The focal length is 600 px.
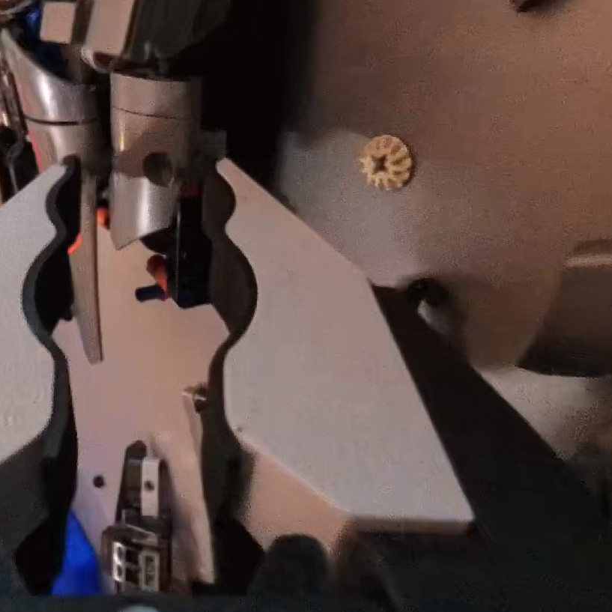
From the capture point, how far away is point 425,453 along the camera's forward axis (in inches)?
3.06

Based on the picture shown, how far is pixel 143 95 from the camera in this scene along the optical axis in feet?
0.399

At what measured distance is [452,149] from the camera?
0.445ft

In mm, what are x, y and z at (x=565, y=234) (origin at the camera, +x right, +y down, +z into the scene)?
(44, -15, 126)

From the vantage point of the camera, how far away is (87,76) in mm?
128

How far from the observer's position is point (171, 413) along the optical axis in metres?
0.263

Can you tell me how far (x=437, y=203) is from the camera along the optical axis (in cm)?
14.2

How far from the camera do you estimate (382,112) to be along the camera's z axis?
144 mm

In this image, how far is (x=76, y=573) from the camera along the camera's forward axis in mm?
382

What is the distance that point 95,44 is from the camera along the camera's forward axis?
0.349 feet
